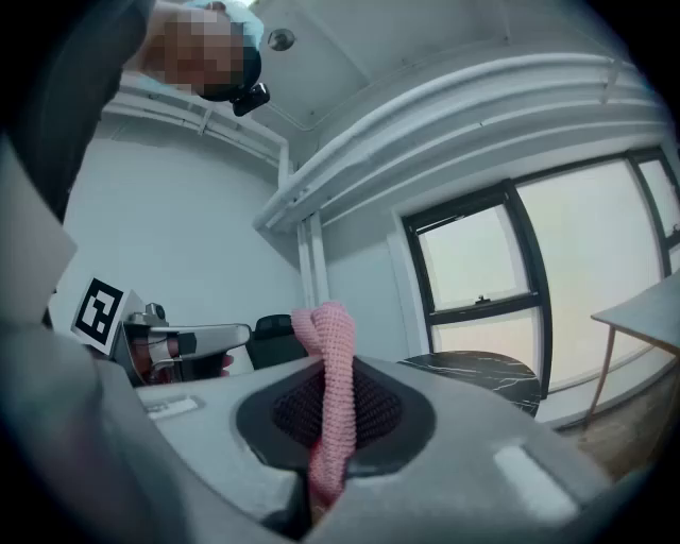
Which is the closer of the two, the pink cloth at (x=334, y=351) or the point at (x=448, y=283)? Format: JSON
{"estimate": "pink cloth at (x=334, y=351)"}
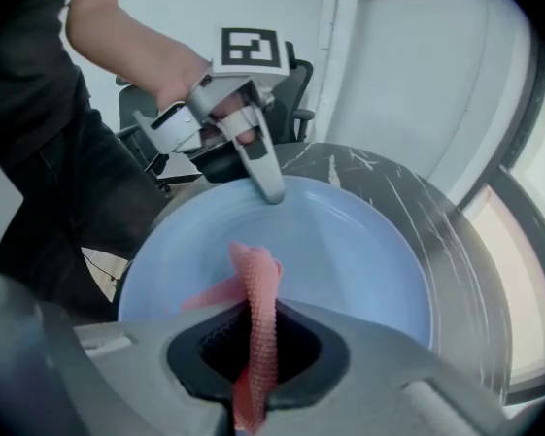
Which is the closer of the two, the point at (x=195, y=200) or the point at (x=393, y=158)? Format: JSON
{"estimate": "point at (x=195, y=200)"}
